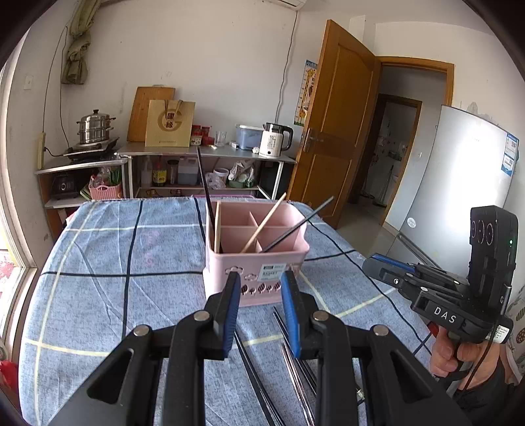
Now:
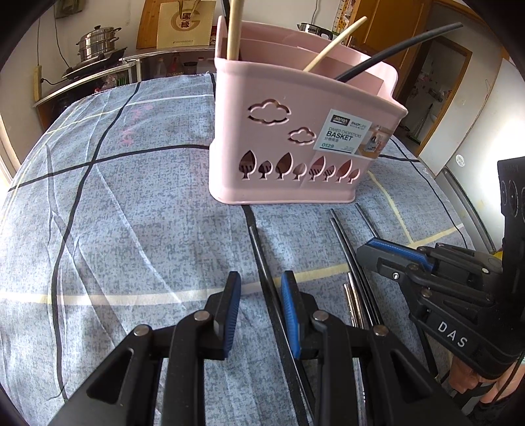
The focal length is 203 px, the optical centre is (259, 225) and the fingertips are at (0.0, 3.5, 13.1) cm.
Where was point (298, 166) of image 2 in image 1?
[251, 289]
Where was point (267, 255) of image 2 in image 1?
[238, 332]
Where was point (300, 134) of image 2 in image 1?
[249, 276]
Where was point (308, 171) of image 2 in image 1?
[257, 290]
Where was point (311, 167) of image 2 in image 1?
[258, 288]
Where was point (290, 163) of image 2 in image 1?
[247, 288]
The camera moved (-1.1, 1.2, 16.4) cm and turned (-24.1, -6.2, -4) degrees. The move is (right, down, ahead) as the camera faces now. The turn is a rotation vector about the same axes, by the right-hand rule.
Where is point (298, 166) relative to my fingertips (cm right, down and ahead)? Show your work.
Match in image 1: (251, 289)
Lens distortion: too large to triangulate
Depth by eye: about 14.8 cm
Right of the camera: about 2.9 cm
Down from the camera: about -4.5 cm
From the fingertips = (right, down, depth) - fingertips = (2.9, -4.5, 14.8) - (0.0, 3.5, 13.1) = (2.9, -8.0, 1.7) cm
Is that point where the fingertips would close? no
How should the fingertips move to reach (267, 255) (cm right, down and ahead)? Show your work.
Match in image 1: (238, 332)
Lens distortion: too large to triangulate
Depth by eye: about 13.9 cm
Right of the camera = (x - centre x) * depth / focal length = (267 - 259) * 13.9 / 203 = 0.5 cm
Down from the camera = (y - centre y) * depth / focal length = (255 - 225) * 13.9 / 203 = 2.1 cm
From the fingertips = (right, down, depth) - fingertips = (0.5, 2.1, 13.9) - (0.0, 3.5, 13.1) = (0.5, -1.4, 0.8) cm
Is that point where the fingertips would close? maybe
